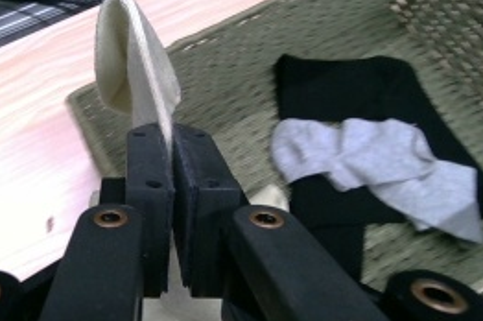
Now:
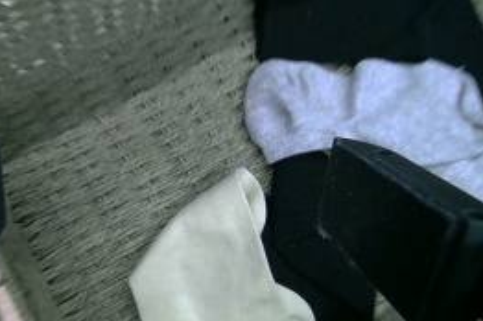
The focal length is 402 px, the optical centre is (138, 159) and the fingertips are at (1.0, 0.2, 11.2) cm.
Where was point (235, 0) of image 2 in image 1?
[262, 82]
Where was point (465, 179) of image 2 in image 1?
[414, 191]
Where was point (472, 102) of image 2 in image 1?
[421, 145]
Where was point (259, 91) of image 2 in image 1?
[280, 137]
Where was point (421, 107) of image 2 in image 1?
[385, 148]
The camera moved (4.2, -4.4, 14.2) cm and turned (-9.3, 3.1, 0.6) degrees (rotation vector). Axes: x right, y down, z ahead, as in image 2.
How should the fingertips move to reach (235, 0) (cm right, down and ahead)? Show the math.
Same point in image 1: (262, 82)
Lens distortion: small
Corrected for the turn = (262, 82) rotated by (9.3, -3.1, -0.6) degrees = (242, 12)
Parallax in y = 12 - 0 = 12 px
Pixels from centre = 12 - 159 = -147 px
Depth = (focal length * move down - pixels from centre * move ahead) / parallax = (402 * (-4.4) - (-147) * 14.2) / 12 = (-1768.8 - (-2087.4)) / 12 = 318.6 / 12 = 26.6 cm
Right of the camera = (x - centre x) * depth / focal length = (235 - 138) * 26.6 / 402 = 6.4 cm
Down from the camera = (y - centre y) * depth / focal length = (0 - 159) * 26.6 / 402 = -10.5 cm
Offset = (right, down, depth) - fingertips = (6.4, -10.5, 26.6) - (1.0, 0.2, 11.2) = (5.4, -10.7, 15.4) cm
Would closing now pinch that exact spot? no
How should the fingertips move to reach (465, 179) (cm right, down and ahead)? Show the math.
Same point in image 1: (414, 191)
Lens distortion: small
Corrected for the turn = (414, 191) rotated by (9.3, -3.1, -0.6) degrees = (383, 123)
Parallax in x = 383 - 465 = -82 px
Pixels from centre = 383 - 138 = 245 px
Depth = (focal length * move right - pixels from centre * move ahead) / parallax = (402 * 4.2 - 245 * 14.2) / (-82) = (1688.4 - 3479) / (-82) = -1790.6 / (-82) = 21.8 cm
Right of the camera ~ 18.0 cm
Down from the camera ~ 1.1 cm
Offset = (right, down, depth) - fingertips = (18.0, 1.1, 21.8) - (1.0, 0.2, 11.2) = (17.0, 0.9, 10.6) cm
Would closing now pinch that exact spot? no
